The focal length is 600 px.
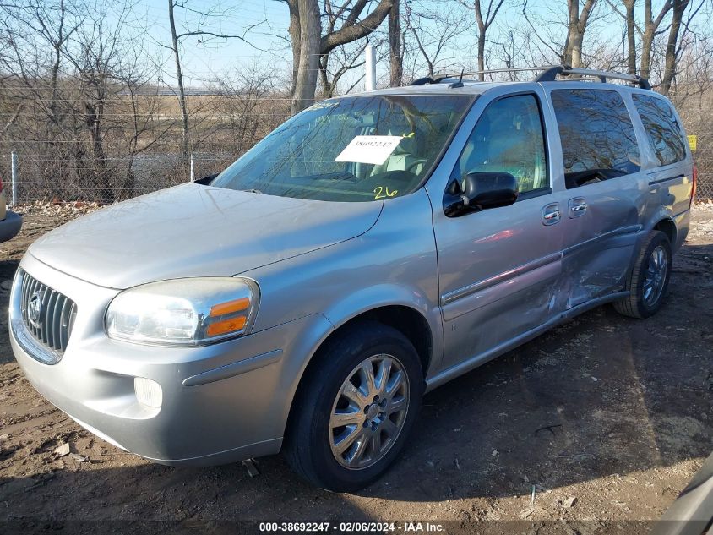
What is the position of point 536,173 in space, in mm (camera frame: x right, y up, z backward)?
(1128, 587, -3776)

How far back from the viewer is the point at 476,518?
2.70 m

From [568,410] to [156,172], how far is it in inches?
359

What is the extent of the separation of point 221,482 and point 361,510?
713 millimetres

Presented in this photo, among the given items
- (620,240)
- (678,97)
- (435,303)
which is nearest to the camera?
(435,303)

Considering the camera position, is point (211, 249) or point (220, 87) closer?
point (211, 249)

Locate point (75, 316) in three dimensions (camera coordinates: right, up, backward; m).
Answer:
(-1.15, -0.20, -2.47)

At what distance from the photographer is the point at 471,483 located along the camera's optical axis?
9.66ft

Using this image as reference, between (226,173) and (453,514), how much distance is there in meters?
2.47

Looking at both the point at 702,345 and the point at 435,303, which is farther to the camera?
the point at 702,345

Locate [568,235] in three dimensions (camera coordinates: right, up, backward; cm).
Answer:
(136, 21, -389)

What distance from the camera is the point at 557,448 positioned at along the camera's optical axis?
3241 millimetres

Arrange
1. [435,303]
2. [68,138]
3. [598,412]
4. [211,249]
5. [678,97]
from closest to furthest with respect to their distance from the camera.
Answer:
[211,249]
[435,303]
[598,412]
[68,138]
[678,97]

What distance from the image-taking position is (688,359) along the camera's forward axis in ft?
14.3

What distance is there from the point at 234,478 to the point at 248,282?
1165mm

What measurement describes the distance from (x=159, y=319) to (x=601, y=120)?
357 centimetres

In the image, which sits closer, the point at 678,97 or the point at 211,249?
the point at 211,249

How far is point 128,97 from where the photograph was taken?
37.2 ft

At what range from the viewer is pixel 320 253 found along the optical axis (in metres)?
2.60

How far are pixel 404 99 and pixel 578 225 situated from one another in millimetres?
1409

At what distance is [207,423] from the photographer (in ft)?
7.61

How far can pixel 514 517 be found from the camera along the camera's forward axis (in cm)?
271

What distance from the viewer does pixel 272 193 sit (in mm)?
3326
